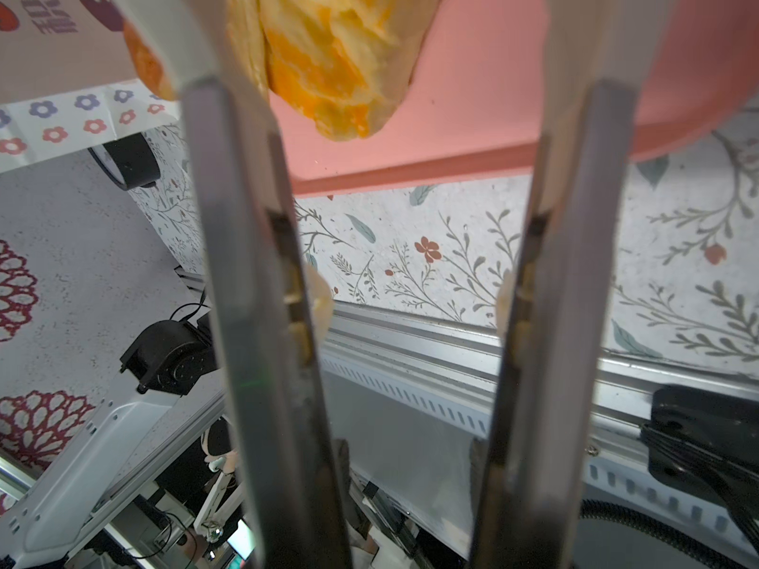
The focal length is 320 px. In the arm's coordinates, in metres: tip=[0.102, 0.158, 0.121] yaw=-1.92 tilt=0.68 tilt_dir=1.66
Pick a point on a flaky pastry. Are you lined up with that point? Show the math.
Flaky pastry: at (331, 63)
Where the gripper would land, going straight down: (536, 253)
Gap right in the picture: about -0.080 m
Gap up in the picture: about 0.077 m
Picture right, in the arm's axes = (cos(yaw), sin(yaw)) = (cos(-1.92), sin(-1.92)) = (-0.342, -0.940)
Picture up, in the arm's axes = (-sin(yaw), cos(yaw)) = (0.940, -0.342)
Move = gap right * picture right + gap up * picture up = -0.080 * (-0.342, -0.940) + 0.077 * (0.940, -0.342) = (0.100, 0.049) m
Goal = tip + move = (0.102, 0.158) + (0.100, 0.049) = (0.202, 0.207) m
Length of the move = sqrt(0.100^2 + 0.049^2) = 0.111 m
Lined up (within 0.02 m)? 0.111 >= 0.02, so no
